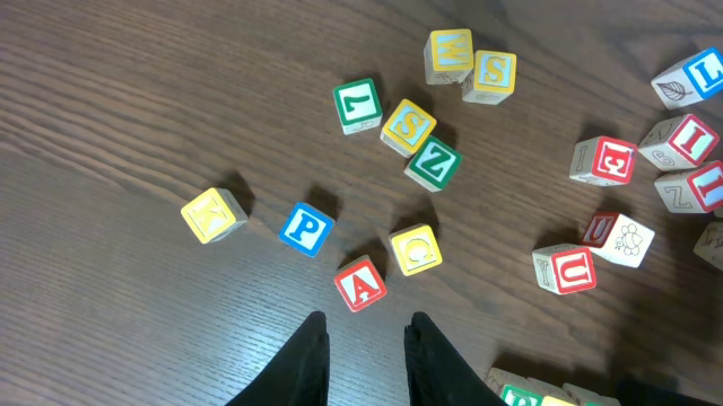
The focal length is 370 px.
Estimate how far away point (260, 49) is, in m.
0.30
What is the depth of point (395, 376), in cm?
29.2
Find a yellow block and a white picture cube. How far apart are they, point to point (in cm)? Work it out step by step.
Yellow block: at (415, 247), depth ≈ 26.4 cm
White picture cube: at (679, 142), depth ≈ 26.9 cm
Difference across the image ≈ 21.1 cm
Depth difference = 26.9 − 26.4 = 0.5 cm
Distance = √(difference across the image² + depth difference²) = √(21.1² + 0.5²) = 21.1 cm
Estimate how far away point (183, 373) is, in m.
0.29
